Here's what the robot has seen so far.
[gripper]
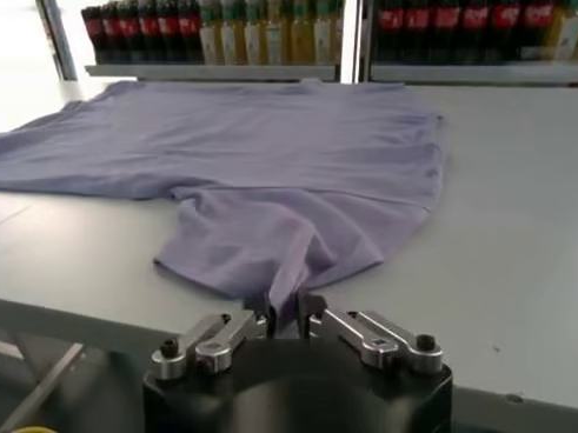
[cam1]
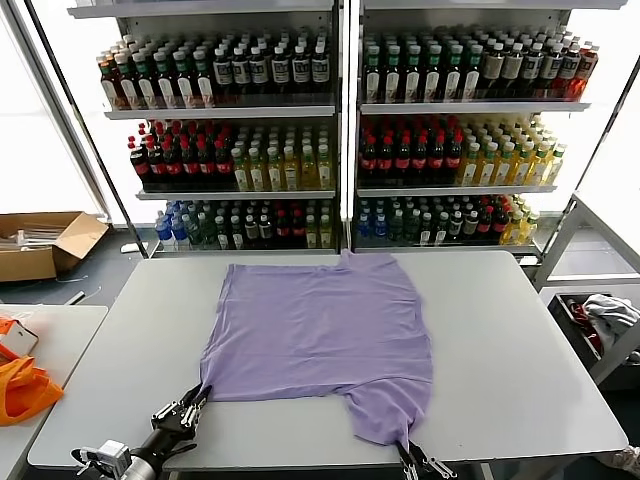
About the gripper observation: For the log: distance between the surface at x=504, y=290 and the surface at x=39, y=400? 115 cm
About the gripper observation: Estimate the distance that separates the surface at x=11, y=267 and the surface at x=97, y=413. 89 cm
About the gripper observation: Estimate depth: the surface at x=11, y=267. 29 cm
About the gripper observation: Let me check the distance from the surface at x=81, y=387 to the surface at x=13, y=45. 204 cm
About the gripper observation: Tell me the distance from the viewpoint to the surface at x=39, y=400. 98 cm
